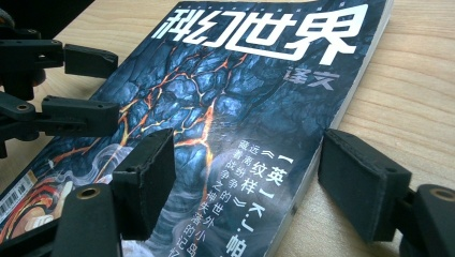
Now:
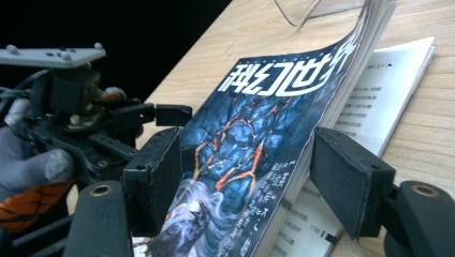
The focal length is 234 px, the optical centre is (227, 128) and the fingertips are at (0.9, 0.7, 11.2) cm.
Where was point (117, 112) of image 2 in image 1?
[0, 45]
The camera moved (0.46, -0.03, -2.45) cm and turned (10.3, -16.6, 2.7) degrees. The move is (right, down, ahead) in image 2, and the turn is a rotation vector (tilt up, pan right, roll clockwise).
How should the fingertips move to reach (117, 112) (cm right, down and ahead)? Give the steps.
In image 1: (0, 45)
Lens distortion: small
Without the rotation = (0, 45) rotated by (-10.3, 16.6, -2.7) degrees = (108, 108)
Disparity in x = 108 - 117 = -9 px, too small to triangulate
Estimated depth ≈ 22.3 cm
Right of the camera = (x - centre x) · depth / focal length = (117 - 227) · 22.3 / 234 = -10.5 cm
Down from the camera = (y - centre y) · depth / focal length = (112 - 128) · 22.3 / 234 = -1.5 cm
From the fingertips = (right, down, depth) - fingertips = (-10.5, -1.5, 22.3) - (0.9, 0.7, 11.2) = (-11.4, -2.2, 11.1) cm
Would closing now pinch that exact spot? no
